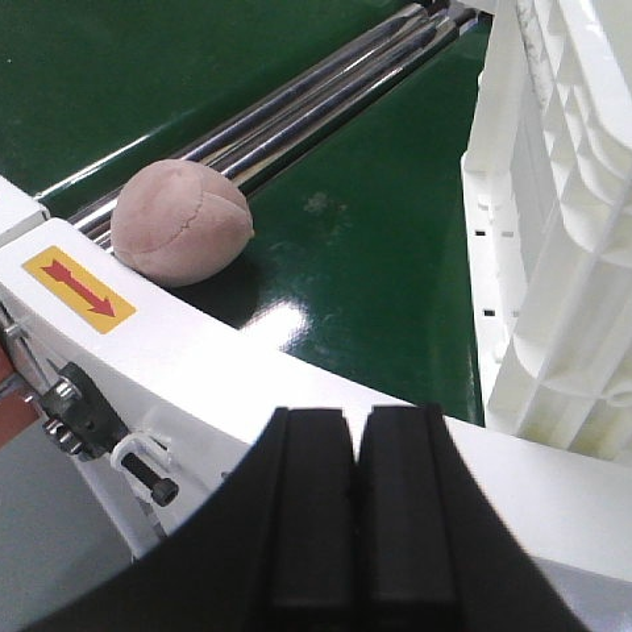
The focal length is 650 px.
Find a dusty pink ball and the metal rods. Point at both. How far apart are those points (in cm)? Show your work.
Dusty pink ball: pixel (184, 220), depth ≈ 39.7 cm
Metal rods: pixel (319, 94), depth ≈ 60.7 cm
Offset in the image plane ≈ 15.6 cm
Depth offset = 60.7 − 39.7 = 21.0 cm
Total distance = √(offset in the image plane² + depth offset²) = √(15.6² + 21.0²) = 26.2 cm
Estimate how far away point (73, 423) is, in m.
0.420
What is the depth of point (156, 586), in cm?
6.8
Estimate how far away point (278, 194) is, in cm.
52.3
